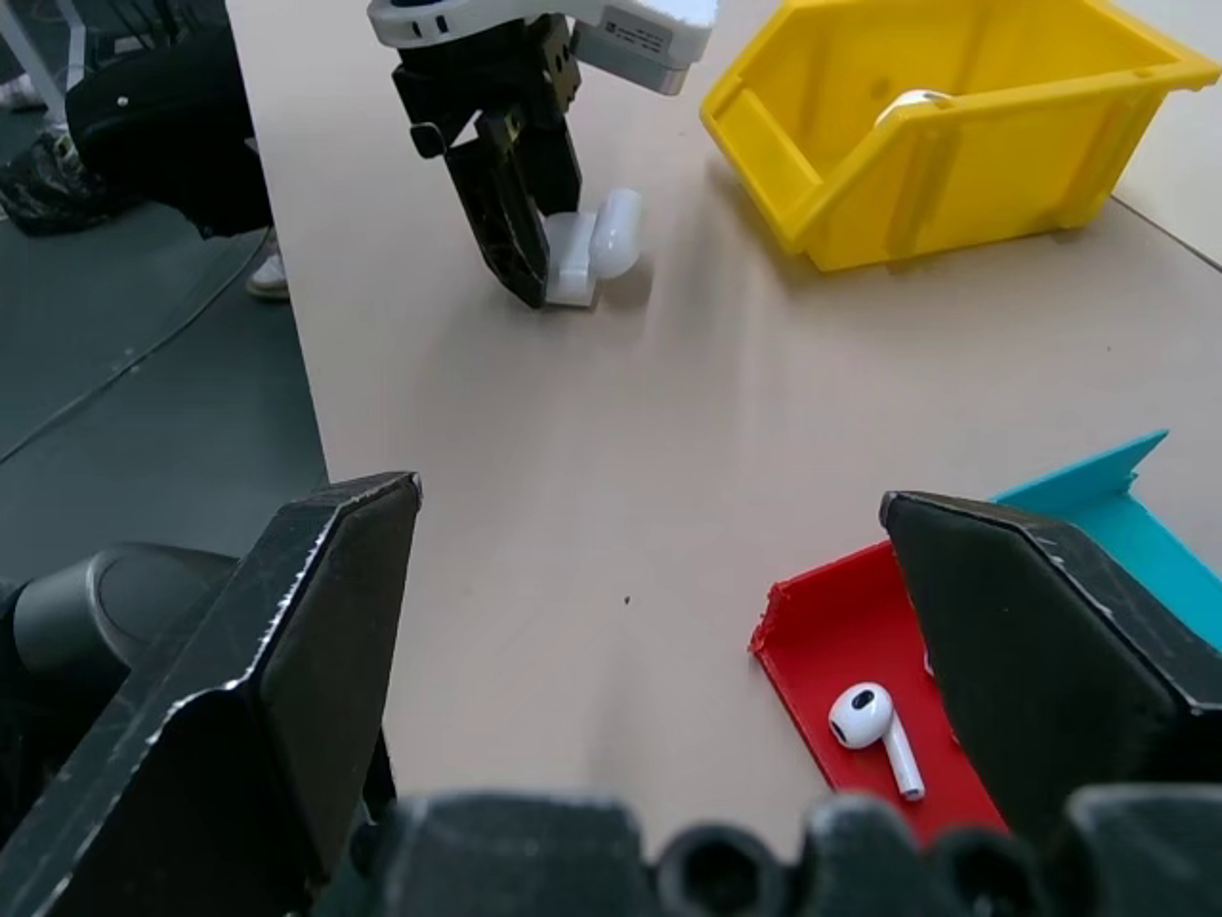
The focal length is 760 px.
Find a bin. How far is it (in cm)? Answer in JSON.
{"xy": [955, 155], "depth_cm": 28.6}
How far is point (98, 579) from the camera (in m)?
0.364
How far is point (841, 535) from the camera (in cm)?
24.3
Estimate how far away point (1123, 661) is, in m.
0.060
